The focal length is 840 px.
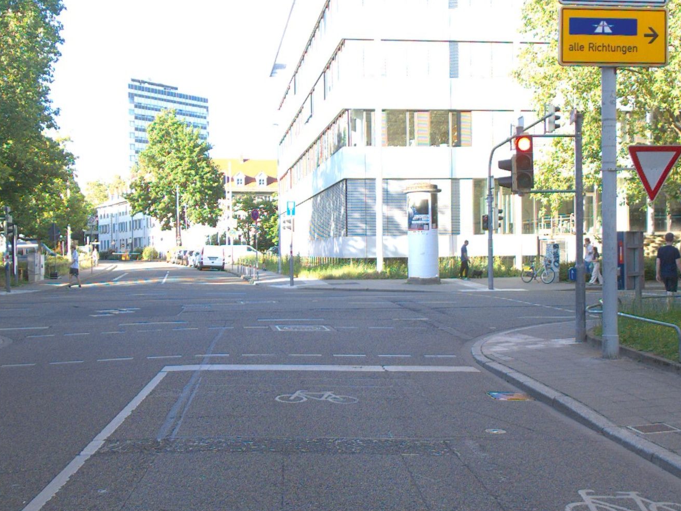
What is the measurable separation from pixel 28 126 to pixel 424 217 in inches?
677

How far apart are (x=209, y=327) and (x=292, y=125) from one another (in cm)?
6384

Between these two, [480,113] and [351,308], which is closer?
[351,308]

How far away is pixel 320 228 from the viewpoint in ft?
193

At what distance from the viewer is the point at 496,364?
11643mm

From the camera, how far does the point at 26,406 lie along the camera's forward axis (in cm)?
871

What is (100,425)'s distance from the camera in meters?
7.65

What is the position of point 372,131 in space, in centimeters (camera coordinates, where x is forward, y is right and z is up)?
(4745, 183, 672)

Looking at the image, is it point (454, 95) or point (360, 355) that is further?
point (454, 95)

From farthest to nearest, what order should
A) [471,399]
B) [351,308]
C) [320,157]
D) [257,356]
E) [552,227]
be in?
1. [320,157]
2. [552,227]
3. [351,308]
4. [257,356]
5. [471,399]

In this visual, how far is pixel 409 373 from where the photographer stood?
10961mm

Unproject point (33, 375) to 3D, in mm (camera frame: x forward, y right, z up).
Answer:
(11165, -4124, -1533)

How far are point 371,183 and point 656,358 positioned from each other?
37071 mm

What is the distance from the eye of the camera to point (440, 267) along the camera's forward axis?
3669 cm

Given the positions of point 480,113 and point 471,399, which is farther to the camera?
point 480,113

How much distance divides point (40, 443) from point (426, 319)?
12481mm

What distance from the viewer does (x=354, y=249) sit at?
47.0 metres

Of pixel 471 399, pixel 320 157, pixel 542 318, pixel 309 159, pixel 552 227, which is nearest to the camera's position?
pixel 471 399

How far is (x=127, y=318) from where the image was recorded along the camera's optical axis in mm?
19565

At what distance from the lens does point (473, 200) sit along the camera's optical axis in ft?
187

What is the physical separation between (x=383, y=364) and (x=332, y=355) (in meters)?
1.09

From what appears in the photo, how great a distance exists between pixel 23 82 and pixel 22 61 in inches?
50.0

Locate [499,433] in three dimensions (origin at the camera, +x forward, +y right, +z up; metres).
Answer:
(7.41, 1.40, -1.49)
